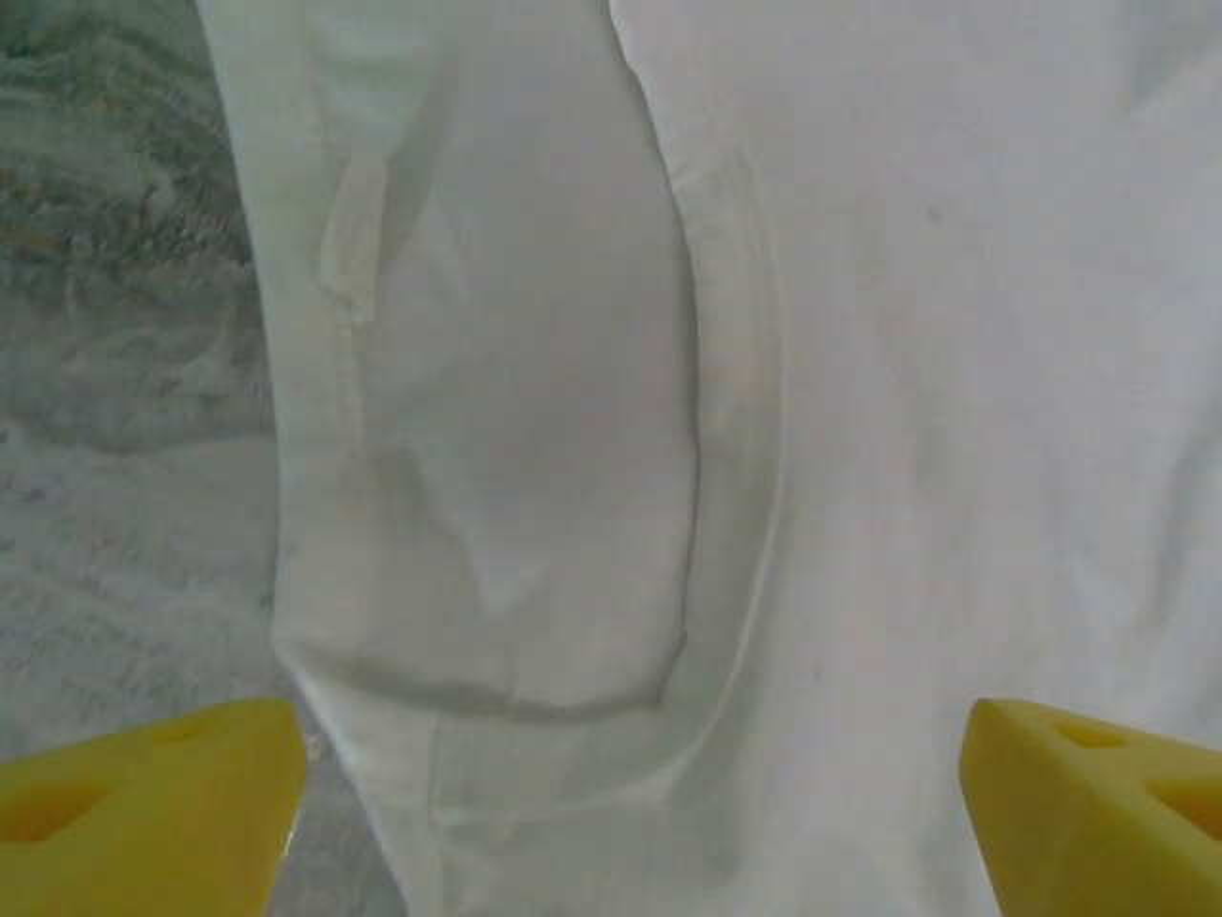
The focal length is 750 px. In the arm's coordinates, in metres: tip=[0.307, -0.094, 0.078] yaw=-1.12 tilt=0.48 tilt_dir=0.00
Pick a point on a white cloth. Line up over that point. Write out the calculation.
White cloth: pixel (604, 692)
Spot straight below the gripper: (561, 622)
Gap right in the picture ≈ 0.009 m
Gap up in the picture ≈ -0.016 m
Picture right, in the arm's axes = (cos(yaw), sin(yaw)) = (cos(-1.12), sin(-1.12)) = (0.436, -0.900)
Picture up, in the arm's axes = (-sin(yaw), cos(yaw)) = (0.900, 0.436)
Move = gap right × picture right + gap up × picture up = 0.009 × (0.436, -0.900) + (-0.016) × (0.900, 0.436) = (-0.010, -0.015) m
New position = tip + move = (0.307, -0.094) + (-0.010, -0.015) = (0.297, -0.109) m
Distance to move = √((-0.010)² + (-0.015)²) = 0.018 m
Lined up before moving (within 0.02 m)? 0.018 < 0.02, so yes
